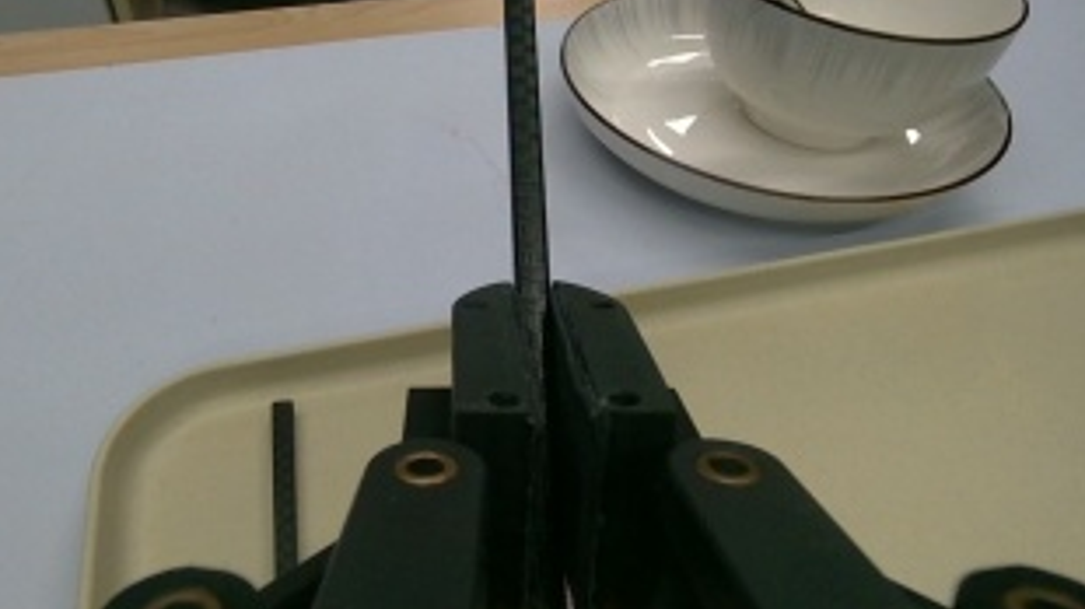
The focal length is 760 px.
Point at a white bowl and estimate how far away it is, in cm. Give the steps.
Position in the image: (845, 68)
Edge pixels: (705, 10), (993, 68)
Span in the image = √((993 − 705)² + (68 − 10)²) = 294 px
Real span ≈ 10.2 cm
Depth = focal length × real span / span in the image = 760 × 10.2 / 294 = 26.4 cm
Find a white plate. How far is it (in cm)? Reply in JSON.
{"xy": [659, 106], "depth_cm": 33.9}
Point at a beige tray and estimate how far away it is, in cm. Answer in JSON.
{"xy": [957, 369], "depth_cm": 23.8}
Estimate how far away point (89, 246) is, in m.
0.276
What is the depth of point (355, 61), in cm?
37.9
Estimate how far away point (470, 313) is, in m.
0.096
